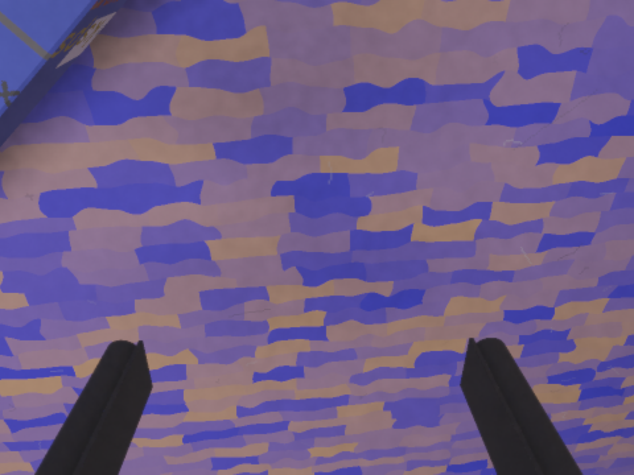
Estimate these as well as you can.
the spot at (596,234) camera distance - 0.21 meters
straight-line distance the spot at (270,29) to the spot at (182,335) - 0.14 meters
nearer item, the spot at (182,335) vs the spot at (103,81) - The spot at (103,81)
